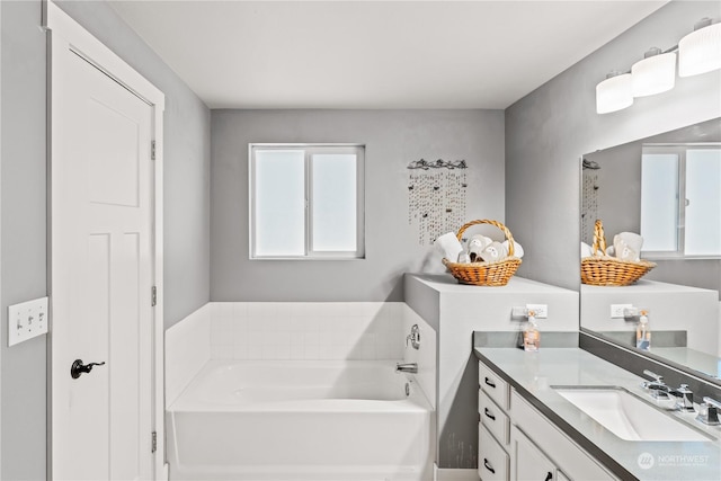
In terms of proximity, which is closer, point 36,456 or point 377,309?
point 36,456

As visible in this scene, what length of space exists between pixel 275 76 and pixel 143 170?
1.02 meters

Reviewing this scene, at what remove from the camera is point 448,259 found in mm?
3275

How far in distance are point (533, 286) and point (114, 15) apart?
2678 millimetres

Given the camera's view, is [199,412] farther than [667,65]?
Yes

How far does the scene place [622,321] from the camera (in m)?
2.32

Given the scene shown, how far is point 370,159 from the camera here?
3773mm

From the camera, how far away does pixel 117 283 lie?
7.08 feet

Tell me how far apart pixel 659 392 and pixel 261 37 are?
236cm

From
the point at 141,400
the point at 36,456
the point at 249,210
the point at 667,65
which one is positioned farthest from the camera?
the point at 249,210

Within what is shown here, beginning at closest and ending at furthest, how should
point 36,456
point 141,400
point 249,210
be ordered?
point 36,456 → point 141,400 → point 249,210

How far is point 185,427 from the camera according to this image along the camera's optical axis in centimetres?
275

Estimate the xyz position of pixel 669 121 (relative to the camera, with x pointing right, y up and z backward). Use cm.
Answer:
(131, 51, -201)

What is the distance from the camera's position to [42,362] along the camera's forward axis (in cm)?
157

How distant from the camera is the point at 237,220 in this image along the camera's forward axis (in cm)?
378

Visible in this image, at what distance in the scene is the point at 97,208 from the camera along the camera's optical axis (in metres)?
1.96

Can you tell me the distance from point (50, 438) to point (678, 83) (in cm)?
271

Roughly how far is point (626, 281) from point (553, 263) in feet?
2.66

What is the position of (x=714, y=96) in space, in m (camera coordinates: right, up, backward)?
(1.31, 0.53, -1.76)

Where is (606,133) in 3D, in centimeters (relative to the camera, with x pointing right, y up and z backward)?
(128, 56, -247)

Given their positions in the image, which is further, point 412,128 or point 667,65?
point 412,128

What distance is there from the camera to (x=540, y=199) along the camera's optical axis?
128 inches

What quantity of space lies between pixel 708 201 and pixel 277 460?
2.47 meters
